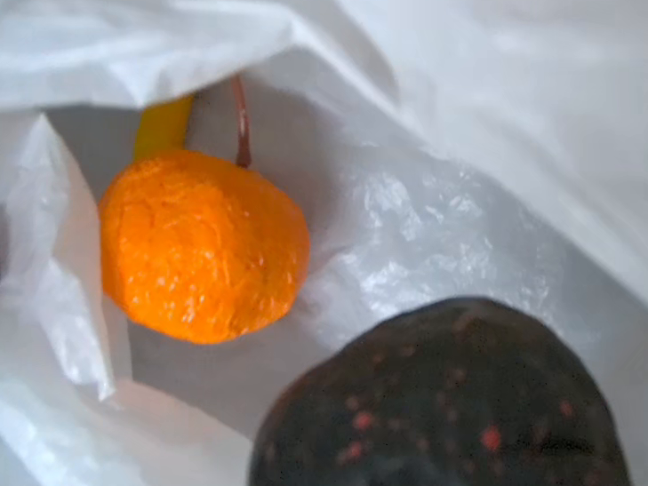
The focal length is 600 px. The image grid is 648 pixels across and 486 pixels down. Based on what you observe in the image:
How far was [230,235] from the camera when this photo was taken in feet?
0.505

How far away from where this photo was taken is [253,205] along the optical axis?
0.525 ft

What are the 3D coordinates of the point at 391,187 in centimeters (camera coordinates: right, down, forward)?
(2.1, -1.6, 17.9)

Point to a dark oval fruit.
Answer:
[435,400]

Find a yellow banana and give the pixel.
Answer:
(165, 126)

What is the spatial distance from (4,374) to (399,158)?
10.5 cm

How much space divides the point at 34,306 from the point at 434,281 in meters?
0.097

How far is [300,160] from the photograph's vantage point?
0.188m

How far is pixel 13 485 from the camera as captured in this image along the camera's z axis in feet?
0.517

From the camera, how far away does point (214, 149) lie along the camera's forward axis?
0.195 meters

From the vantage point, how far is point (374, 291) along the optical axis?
18.4cm

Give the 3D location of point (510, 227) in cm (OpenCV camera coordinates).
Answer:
(5.5, -0.4, 16.8)

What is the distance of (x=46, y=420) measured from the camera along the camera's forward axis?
150 mm

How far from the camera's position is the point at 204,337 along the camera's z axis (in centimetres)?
15.7

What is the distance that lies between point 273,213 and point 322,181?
1.10 inches
